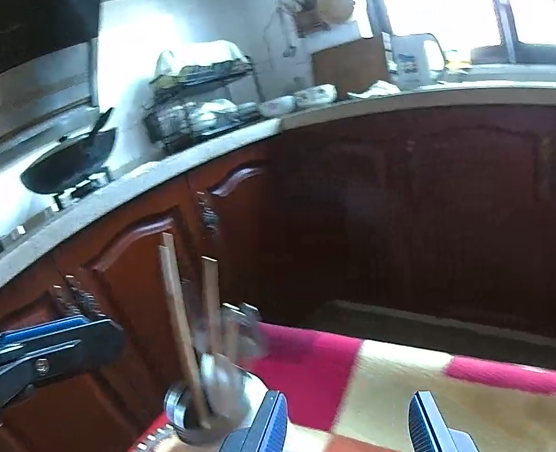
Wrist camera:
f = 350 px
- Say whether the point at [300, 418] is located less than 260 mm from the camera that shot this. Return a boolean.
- False
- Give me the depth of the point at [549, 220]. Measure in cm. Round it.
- Approximately 69 cm.
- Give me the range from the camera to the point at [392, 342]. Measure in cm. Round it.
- Approximately 108 cm.
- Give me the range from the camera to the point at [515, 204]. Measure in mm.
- Approximately 747 mm.
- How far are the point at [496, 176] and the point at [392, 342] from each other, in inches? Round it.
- Approximately 25 in.
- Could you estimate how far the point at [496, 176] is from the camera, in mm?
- Approximately 758 mm.
